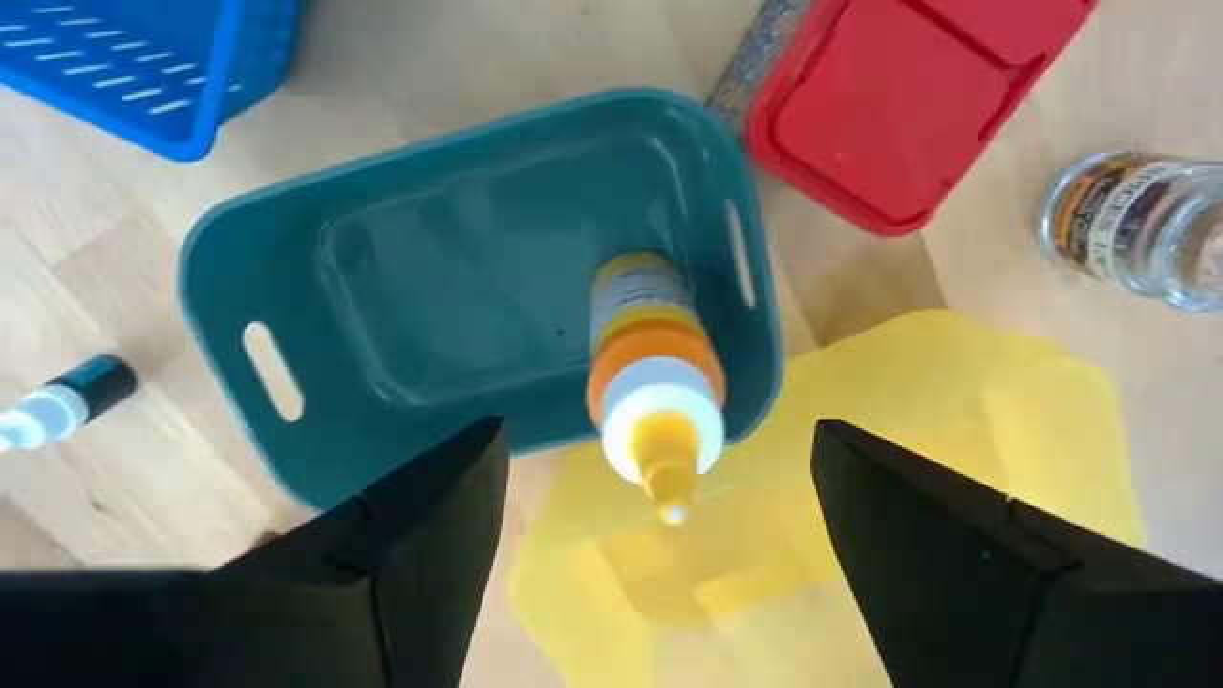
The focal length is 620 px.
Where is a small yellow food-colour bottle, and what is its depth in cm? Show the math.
Pixel: (656, 385)
Endpoints: (587, 387), (725, 392)
Size in the image = √((725 - 587)² + (392 - 387)²) = 138 px
Physical size ≈ 3.3 cm
Distance = focal length · physical size / size in the image = 620 · 3.3 / 138 = 14.8 cm
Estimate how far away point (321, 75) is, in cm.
20.0
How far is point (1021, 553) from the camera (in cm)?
6.2
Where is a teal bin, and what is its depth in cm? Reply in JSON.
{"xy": [409, 260], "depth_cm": 22.0}
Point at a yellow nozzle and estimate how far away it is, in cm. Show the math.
Pixel: (664, 446)
Endpoints: (665, 411), (665, 522)
Size in the image = 522 - 411 = 111 px
Physical size ≈ 2.3 cm
Distance = focal length · physical size / size in the image = 620 · 2.3 / 111 = 12.8 cm
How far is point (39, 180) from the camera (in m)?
0.21
